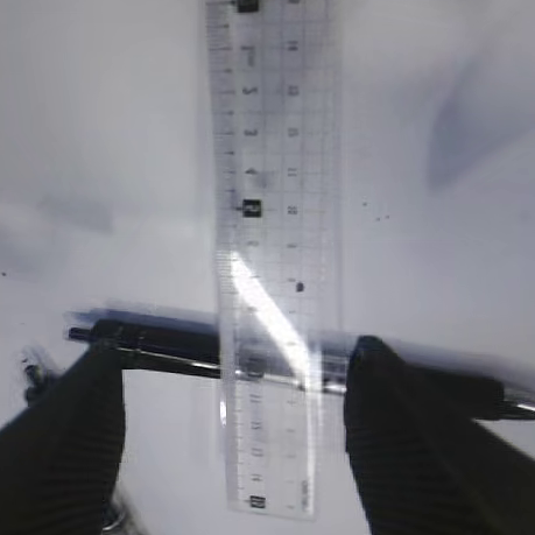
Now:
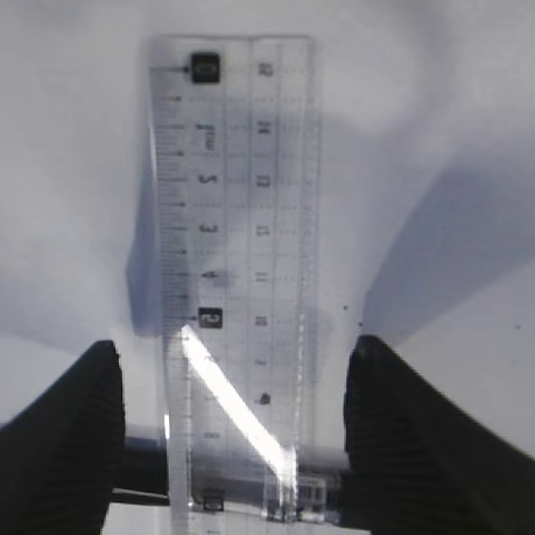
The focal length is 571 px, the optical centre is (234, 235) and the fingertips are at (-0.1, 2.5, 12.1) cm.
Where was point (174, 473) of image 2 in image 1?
[223, 344]
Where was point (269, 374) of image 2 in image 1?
[299, 257]
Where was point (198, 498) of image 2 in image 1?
[244, 367]
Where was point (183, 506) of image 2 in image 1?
[232, 373]
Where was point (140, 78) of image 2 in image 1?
[198, 11]
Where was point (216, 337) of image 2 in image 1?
[257, 225]
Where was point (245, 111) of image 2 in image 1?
[278, 33]
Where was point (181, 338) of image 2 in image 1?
[229, 226]
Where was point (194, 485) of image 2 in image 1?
[240, 356]
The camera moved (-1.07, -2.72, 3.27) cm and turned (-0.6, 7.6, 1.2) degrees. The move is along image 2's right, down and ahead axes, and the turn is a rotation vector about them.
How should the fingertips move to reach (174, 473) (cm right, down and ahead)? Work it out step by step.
Same point in image 1: (223, 344)
Lens distortion: small
With the camera's turn undone = (223, 344) rotated by (0.6, -7.6, -1.2) degrees = (149, 340)
Shift in y = 340 - 473 = -133 px
Pixels from centre = 340 - 235 = 105 px
Depth = (focal length · move down - pixels from centre · move ahead) / shift = (571 · (-2.72) - 105 · 3.27) / (-133) = (-1553.12 - 343.35) / (-133) = -1896.47 / (-133) = 14.3 cm
Right of the camera = (x - centre x) · depth / focal length = (174 - 234) · 14.3 / 571 = -1.5 cm
Down from the camera = (y - centre y) · depth / focal length = (473 - 235) · 14.3 / 571 = 6.0 cm
Offset = (right, down, depth) - fingertips = (-1.5, 6.0, 14.3) - (-0.1, 2.5, 12.1) = (-1.4, 3.5, 2.2) cm
Between the fingers? no
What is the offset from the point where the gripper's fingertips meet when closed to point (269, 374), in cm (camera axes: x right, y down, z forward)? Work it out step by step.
Same point in image 1: (299, 257)
Lens distortion: small
With the camera's turn undone = (299, 257) rotated by (0.6, -7.6, -1.2) degrees = (223, 250)
Shift in y = 250 - 374 = -124 px
Pixels from centre = 250 - 235 = 15 px
Depth = (focal length · move down - pixels from centre · move ahead) / shift = (571 · (-2.72) - 15 · 3.27) / (-124) = (-1553.12 - 49.05) / (-124) = -1602.17 / (-124) = 12.9 cm
Right of the camera = (x - centre x) · depth / focal length = (269 - 234) · 12.9 / 571 = 0.8 cm
Down from the camera = (y - centre y) · depth / focal length = (374 - 235) · 12.9 / 571 = 3.1 cm
Offset = (right, down, depth) - fingertips = (0.8, 3.1, 12.9) - (-0.1, 2.5, 12.1) = (0.9, 0.6, 0.8) cm
Between the fingers? yes
